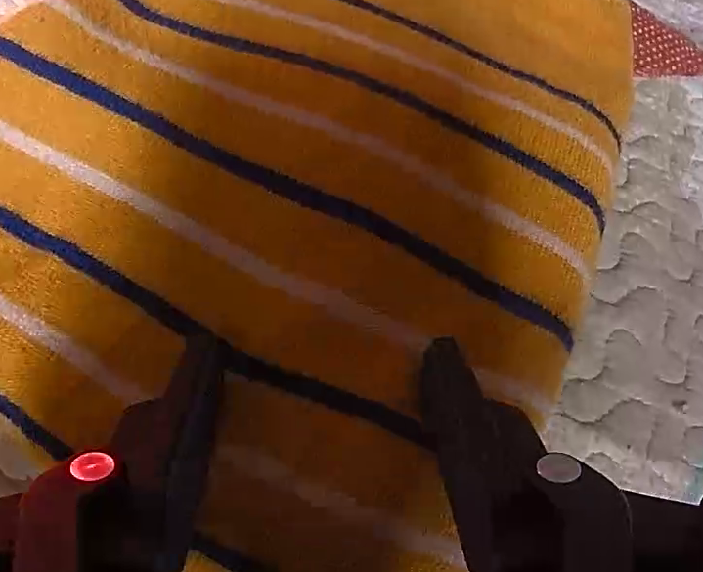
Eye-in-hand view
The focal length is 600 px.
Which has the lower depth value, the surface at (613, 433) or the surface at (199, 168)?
surface at (199, 168)
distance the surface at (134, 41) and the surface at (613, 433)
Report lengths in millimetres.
191
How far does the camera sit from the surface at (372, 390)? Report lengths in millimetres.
128
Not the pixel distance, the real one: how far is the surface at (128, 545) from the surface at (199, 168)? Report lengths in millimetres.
99
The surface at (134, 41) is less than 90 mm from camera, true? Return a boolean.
false
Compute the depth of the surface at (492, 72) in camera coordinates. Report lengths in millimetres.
180
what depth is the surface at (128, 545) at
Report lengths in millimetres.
71
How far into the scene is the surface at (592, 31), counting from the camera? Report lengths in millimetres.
236
